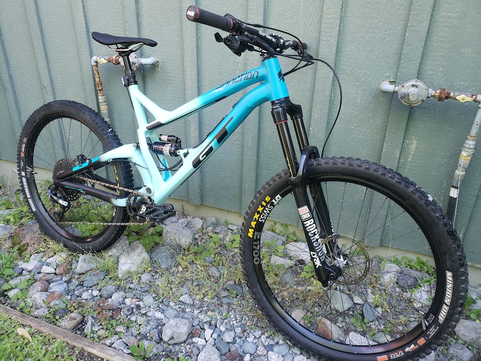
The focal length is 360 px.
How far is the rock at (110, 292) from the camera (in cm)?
151.6
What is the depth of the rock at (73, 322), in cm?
133.7
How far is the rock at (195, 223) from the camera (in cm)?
190.0
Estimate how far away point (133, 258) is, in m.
1.569
